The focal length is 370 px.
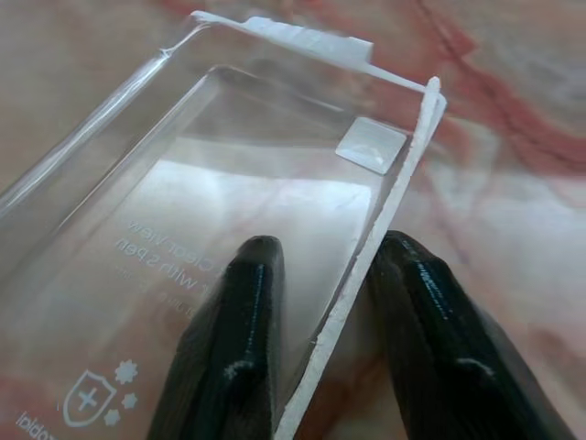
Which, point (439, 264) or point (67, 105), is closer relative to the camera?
point (439, 264)

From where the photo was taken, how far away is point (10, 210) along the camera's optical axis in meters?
0.115

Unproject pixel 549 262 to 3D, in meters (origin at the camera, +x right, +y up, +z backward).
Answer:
(0.075, -0.013, -0.110)

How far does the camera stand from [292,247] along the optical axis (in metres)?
0.112

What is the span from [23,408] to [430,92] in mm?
153

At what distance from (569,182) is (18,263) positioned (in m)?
0.176

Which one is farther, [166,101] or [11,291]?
[166,101]

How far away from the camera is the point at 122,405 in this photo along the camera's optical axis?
0.288 feet

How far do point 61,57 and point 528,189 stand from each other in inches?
7.42

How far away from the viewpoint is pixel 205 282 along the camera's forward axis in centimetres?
10.6

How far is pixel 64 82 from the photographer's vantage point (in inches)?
5.70

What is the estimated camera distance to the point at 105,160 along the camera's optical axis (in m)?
0.126

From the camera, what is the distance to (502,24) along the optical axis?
17.0 centimetres

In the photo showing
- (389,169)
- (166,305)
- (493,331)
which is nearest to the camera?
(493,331)

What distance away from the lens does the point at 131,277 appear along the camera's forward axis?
0.351 ft

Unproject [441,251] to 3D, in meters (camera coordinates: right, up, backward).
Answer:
(0.043, -0.010, -0.111)

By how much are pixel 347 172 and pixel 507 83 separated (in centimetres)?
8.1

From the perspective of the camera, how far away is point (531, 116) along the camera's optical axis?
0.140 m

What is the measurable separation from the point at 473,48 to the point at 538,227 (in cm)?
8.8

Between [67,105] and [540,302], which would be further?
[67,105]

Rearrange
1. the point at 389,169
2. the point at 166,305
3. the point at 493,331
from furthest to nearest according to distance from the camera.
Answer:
the point at 389,169
the point at 166,305
the point at 493,331

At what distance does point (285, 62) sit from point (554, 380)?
127mm

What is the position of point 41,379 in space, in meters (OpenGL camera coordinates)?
(-0.064, -0.041, -0.093)
